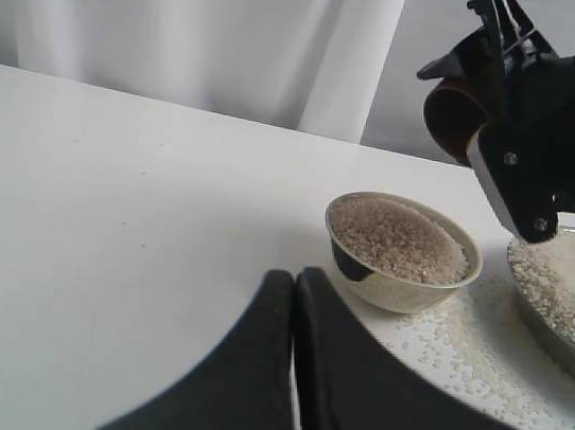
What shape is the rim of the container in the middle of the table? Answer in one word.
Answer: Round
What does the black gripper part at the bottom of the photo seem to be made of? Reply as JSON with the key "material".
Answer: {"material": "plastic"}
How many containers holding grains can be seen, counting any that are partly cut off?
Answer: Two containers
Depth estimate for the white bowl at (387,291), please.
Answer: 37.7 cm
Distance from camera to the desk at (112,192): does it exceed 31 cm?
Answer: yes
